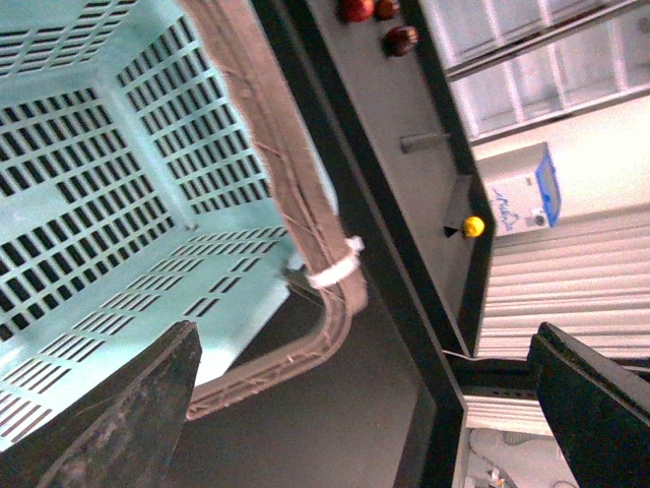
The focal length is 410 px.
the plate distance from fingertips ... not in this picture
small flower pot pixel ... can't see any small flower pot
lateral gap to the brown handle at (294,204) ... left: 2.3 cm
